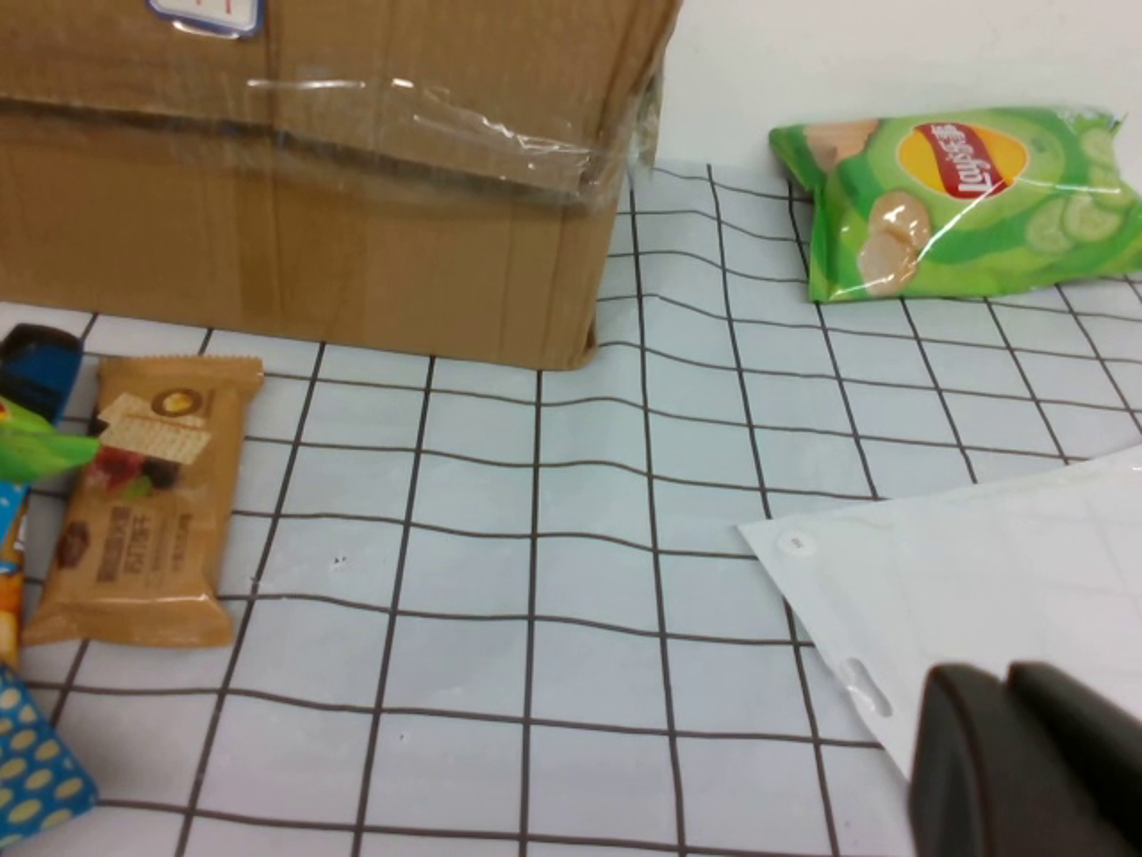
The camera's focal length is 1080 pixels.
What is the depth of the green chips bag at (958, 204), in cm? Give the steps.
True size ~ 9.9 cm
Endpoints: (950, 112), (966, 295)
Apparent size = sqrt((966 - 950)**2 + (295 - 112)**2) = 184 px
Distance from the camera = focal length * true size / apparent size = 1080 * 9.9 / 184 = 58.1 cm
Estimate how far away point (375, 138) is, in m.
0.39
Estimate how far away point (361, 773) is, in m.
0.33
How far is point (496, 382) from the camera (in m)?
0.47
